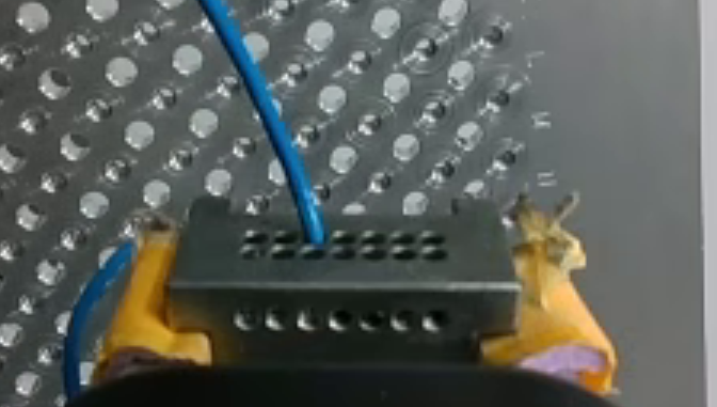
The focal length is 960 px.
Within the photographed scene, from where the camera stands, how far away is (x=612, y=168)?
0.338 meters

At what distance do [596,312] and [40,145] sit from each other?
20.8 centimetres

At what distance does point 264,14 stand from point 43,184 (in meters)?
0.092

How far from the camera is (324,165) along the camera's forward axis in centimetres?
33.0

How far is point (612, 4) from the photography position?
12.43 inches

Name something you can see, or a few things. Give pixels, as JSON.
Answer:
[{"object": "blue cable", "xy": [225, 36]}]

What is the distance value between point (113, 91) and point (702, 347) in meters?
0.238

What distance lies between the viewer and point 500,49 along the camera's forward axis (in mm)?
318

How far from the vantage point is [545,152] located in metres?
0.334

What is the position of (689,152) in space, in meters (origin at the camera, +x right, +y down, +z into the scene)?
(0.115, -0.018, 0.338)

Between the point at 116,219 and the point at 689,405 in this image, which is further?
the point at 689,405

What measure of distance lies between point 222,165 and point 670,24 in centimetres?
15.6

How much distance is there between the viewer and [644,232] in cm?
34.9

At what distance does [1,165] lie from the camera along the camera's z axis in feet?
1.005

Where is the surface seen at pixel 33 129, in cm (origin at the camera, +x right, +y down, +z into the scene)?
(-10.6, -2.4, 31.5)

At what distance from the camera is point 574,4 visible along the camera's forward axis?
0.315 meters

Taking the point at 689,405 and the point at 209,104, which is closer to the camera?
the point at 209,104
